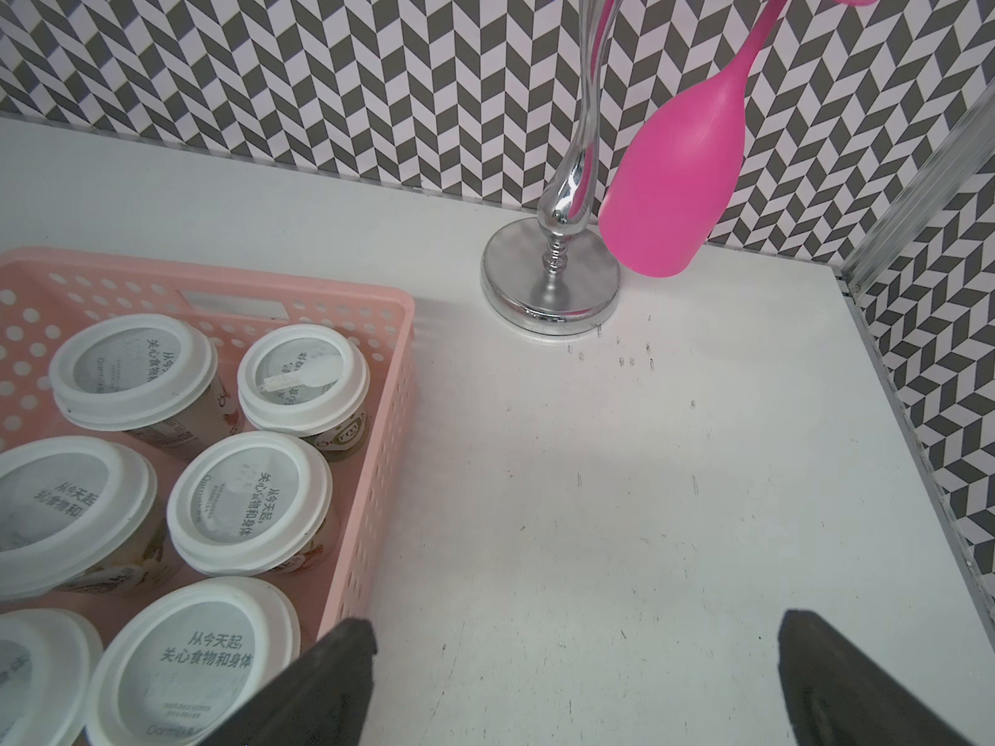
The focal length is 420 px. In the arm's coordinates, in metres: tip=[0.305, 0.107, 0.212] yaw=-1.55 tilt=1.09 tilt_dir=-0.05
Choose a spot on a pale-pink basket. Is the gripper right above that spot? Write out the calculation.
Pale-pink basket: pixel (111, 283)
Where the gripper would land: (510, 682)
Gap right in the image ≈ -0.280 m
Gap up in the image ≈ 0.194 m
Image right, in the arm's axes = (cos(yaw), sin(yaw)) = (cos(-1.55), sin(-1.55)) = (0.021, -1.000)
Image up, in the arm's axes = (-sin(yaw), cos(yaw)) = (1.000, 0.021)
Move = gap right · image right + gap up · image up = -0.280 · (0.021, -1.000) + 0.194 · (1.000, 0.021) = (0.188, 0.284) m
Goal = tip + move = (0.305, 0.107) + (0.188, 0.284) = (0.493, 0.391) m
Distance to move = √(0.188² + 0.284²) = 0.341 m
Lined up (within 0.02 m)? 0.341 ≥ 0.02, so no
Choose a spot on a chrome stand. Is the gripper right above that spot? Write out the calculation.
Chrome stand: pixel (550, 268)
Where the gripper would land: (510, 682)
Gap right in the image ≈ 0.018 m
Gap up in the image ≈ 0.329 m
Image right, in the arm's axes = (cos(yaw), sin(yaw)) = (cos(-1.55), sin(-1.55)) = (0.021, -1.000)
Image up, in the arm's axes = (-sin(yaw), cos(yaw)) = (1.000, 0.021)
Move = gap right · image right + gap up · image up = 0.018 · (0.021, -1.000) + 0.329 · (1.000, 0.021) = (0.329, -0.011) m
Goal = tip + move = (0.305, 0.107) + (0.329, -0.011) = (0.634, 0.096) m
Distance to move = √(0.329² + (-0.011)²) = 0.329 m
Lined up (within 0.02 m)? 0.329 ≥ 0.02, so no
